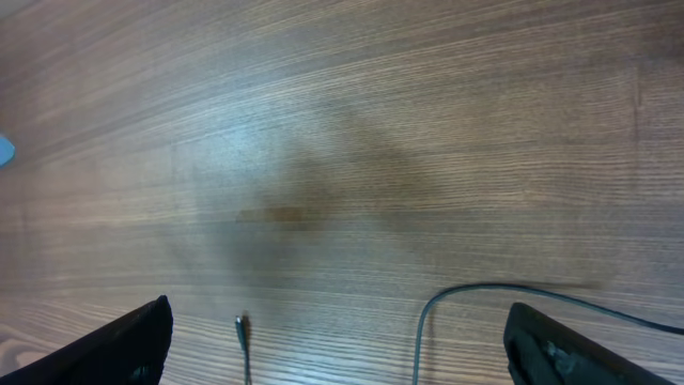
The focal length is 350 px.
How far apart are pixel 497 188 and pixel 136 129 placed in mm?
464

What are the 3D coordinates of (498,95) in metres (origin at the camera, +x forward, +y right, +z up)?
(0.297, 0.138, 0.083)

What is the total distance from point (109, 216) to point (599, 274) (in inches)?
23.13

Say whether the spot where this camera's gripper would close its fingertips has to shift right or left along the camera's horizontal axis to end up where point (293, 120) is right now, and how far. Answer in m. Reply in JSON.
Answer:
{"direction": "left", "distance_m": 0.049}

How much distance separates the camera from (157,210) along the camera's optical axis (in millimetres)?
462

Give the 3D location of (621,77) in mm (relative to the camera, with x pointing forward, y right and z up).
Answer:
(263, 217, 87)

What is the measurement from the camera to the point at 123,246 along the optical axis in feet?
1.60

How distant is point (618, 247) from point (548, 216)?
5.2 centimetres

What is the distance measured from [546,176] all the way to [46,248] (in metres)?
0.72

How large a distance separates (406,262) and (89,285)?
48.9cm

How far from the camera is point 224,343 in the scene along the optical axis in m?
0.42

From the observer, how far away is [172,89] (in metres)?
0.45

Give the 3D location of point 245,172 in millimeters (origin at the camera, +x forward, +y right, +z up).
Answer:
(404, -109, 22)

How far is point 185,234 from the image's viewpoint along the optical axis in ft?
1.45

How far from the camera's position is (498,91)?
0.30m

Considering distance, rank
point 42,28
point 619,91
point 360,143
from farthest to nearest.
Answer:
1. point 42,28
2. point 360,143
3. point 619,91

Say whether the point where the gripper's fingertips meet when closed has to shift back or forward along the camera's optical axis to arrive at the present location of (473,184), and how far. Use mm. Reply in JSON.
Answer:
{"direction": "forward", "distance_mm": 210}

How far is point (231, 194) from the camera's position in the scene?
0.41 metres

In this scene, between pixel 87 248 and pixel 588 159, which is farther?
pixel 87 248

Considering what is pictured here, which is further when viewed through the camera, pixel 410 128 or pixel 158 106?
pixel 158 106

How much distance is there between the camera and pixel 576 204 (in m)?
0.27

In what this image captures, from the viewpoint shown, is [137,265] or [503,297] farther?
[137,265]

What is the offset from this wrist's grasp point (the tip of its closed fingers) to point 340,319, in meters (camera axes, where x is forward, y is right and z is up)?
(0.261, 0.002, -0.096)

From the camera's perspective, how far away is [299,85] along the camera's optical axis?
0.38m

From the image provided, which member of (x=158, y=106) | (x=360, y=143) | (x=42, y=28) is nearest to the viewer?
(x=360, y=143)

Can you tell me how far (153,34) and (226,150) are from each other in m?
0.21

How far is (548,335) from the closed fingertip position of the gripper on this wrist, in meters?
0.05
